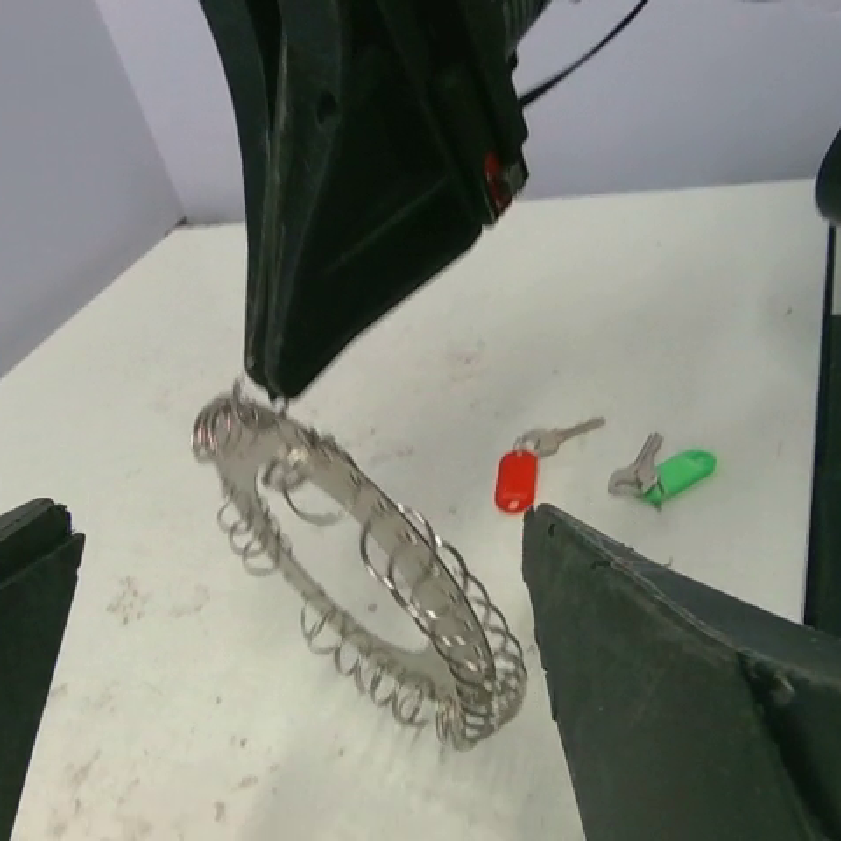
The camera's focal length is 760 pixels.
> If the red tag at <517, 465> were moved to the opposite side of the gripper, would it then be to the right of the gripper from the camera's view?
No.
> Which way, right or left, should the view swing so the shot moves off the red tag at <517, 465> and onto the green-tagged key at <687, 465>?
Right.
